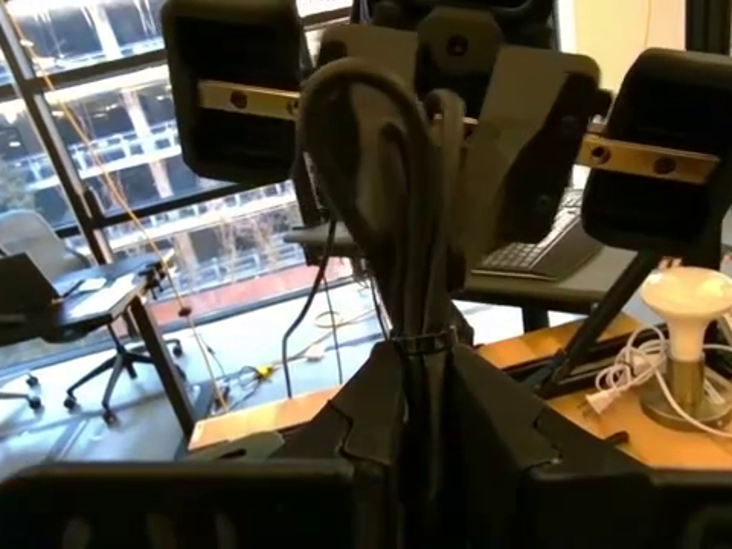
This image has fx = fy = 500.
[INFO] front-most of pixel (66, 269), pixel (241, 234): Pixel (66, 269).
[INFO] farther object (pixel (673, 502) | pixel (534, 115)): Pixel (534, 115).
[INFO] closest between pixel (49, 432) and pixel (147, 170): Pixel (49, 432).
